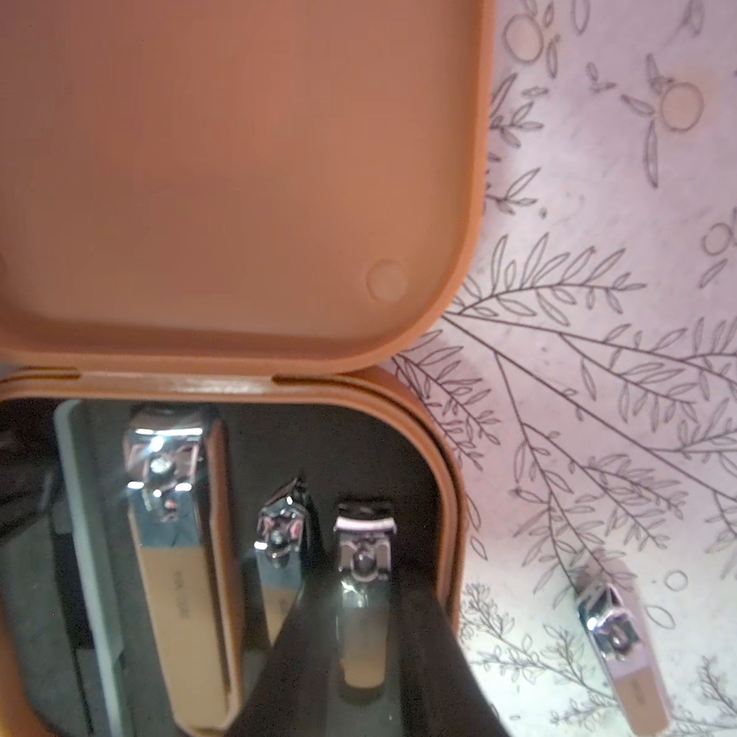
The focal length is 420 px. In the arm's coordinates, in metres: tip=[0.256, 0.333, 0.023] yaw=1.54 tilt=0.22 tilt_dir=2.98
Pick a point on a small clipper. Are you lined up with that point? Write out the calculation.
Small clipper: pixel (363, 542)
Where the gripper would land: (364, 599)
Error right in the image ~ 0.000 m
Error up in the image ~ 0.016 m
Image right, in the arm's axes = (cos(yaw), sin(yaw)) = (cos(1.54), sin(1.54)) = (0.031, 1.000)
Image up, in the arm's axes = (-sin(yaw), cos(yaw)) = (-1.000, 0.031)
Move = error right * image right + error up * image up = 0.000 * (0.031, 1.000) + 0.016 * (-1.000, 0.031) = (-0.016, 0.000) m
Goal = tip + move = (0.256, 0.333) + (-0.016, 0.000) = (0.240, 0.333) m
Distance to move = sqrt((-0.016)**2 + 0.000**2) = 0.016 m
Lined up (within 0.02 m)? 0.016 < 0.02, so yes
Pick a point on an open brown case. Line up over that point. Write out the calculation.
Open brown case: pixel (446, 486)
Where the gripper would land: (364, 599)
Error right in the image ~ 0.016 m
Error up in the image ~ 0.029 m
Image right, in the arm's axes = (cos(yaw), sin(yaw)) = (cos(1.54), sin(1.54)) = (0.031, 1.000)
Image up, in the arm's axes = (-sin(yaw), cos(yaw)) = (-1.000, 0.031)
Move = error right * image right + error up * image up = 0.016 * (0.031, 1.000) + 0.029 * (-1.000, 0.031) = (-0.029, 0.017) m
Goal = tip + move = (0.256, 0.333) + (-0.029, 0.017) = (0.227, 0.350) m
Distance to move = sqrt((-0.029)**2 + 0.017**2) = 0.034 m
Already lined up (within 0.02 m)? 0.034 >= 0.02, so no
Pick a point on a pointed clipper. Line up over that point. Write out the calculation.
Pointed clipper: pixel (284, 542)
Where the gripper would land: (364, 599)
Error right in the image ~ -0.017 m
Error up in the image ~ 0.015 m
Image right, in the arm's axes = (cos(yaw), sin(yaw)) = (cos(1.54), sin(1.54)) = (0.031, 1.000)
Image up, in the arm's axes = (-sin(yaw), cos(yaw)) = (-1.000, 0.031)
Move = error right * image right + error up * image up = -0.017 * (0.031, 1.000) + 0.015 * (-1.000, 0.031) = (-0.016, -0.017) m
Goal = tip + move = (0.256, 0.333) + (-0.016, -0.017) = (0.240, 0.316) m
Distance to move = sqrt((-0.016)**2 + (-0.017)**2) = 0.023 m
Already lined up (within 0.02 m)? 0.023 >= 0.02, so no
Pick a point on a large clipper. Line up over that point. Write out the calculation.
Large clipper: pixel (174, 561)
Where the gripper would land: (364, 599)
Error right in the image ~ -0.040 m
Error up in the image ~ 0.014 m
Image right, in the arm's axes = (cos(yaw), sin(yaw)) = (cos(1.54), sin(1.54)) = (0.031, 1.000)
Image up, in the arm's axes = (-sin(yaw), cos(yaw)) = (-1.000, 0.031)
Move = error right * image right + error up * image up = -0.040 * (0.031, 1.000) + 0.014 * (-1.000, 0.031) = (-0.015, -0.040) m
Goal = tip + move = (0.256, 0.333) + (-0.015, -0.040) = (0.241, 0.293) m
Distance to move = sqrt((-0.015)**2 + (-0.040)**2) = 0.043 m
Already lined up (within 0.02 m)? 0.043 >= 0.02, so no
